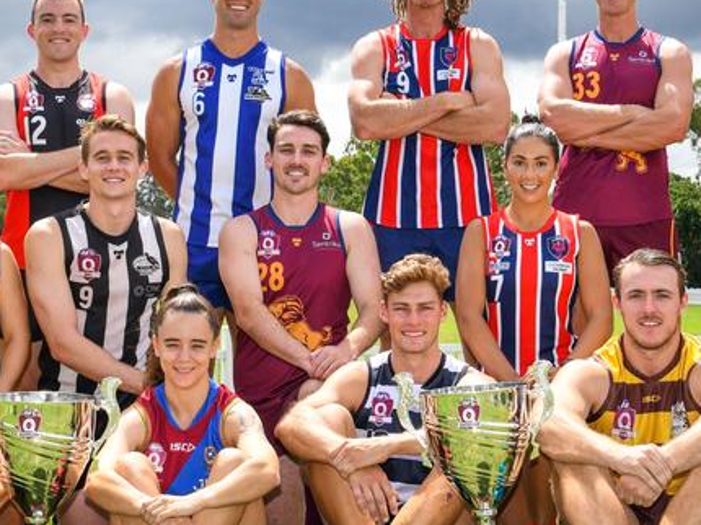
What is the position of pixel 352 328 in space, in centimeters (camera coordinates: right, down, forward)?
(1, 30, 543)

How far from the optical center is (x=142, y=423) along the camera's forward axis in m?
4.54

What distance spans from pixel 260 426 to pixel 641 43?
293 cm

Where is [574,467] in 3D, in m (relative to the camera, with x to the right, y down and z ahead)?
(0.82, 0.74, 4.26)

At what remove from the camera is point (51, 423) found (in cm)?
420

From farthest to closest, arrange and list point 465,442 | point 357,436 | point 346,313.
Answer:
point 346,313, point 357,436, point 465,442

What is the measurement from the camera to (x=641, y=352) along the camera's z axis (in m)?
4.62

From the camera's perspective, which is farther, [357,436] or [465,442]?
[357,436]

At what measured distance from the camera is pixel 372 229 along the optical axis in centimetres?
594

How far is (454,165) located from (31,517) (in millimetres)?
2749

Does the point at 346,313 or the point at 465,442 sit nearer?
the point at 465,442

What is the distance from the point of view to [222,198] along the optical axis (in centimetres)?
595

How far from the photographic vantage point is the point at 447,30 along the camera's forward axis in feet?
19.7

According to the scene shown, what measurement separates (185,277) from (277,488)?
1202 mm

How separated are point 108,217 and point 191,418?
124cm

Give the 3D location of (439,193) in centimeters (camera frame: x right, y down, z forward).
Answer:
(45, -35, 592)

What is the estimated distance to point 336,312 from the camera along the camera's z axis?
18.1ft

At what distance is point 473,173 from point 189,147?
4.73ft

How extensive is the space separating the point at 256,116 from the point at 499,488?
2.63 m

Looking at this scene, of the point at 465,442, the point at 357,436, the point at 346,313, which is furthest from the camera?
the point at 346,313

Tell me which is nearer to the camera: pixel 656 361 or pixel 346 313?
pixel 656 361

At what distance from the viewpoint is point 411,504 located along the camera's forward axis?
14.0ft

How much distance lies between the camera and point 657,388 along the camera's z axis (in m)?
4.56
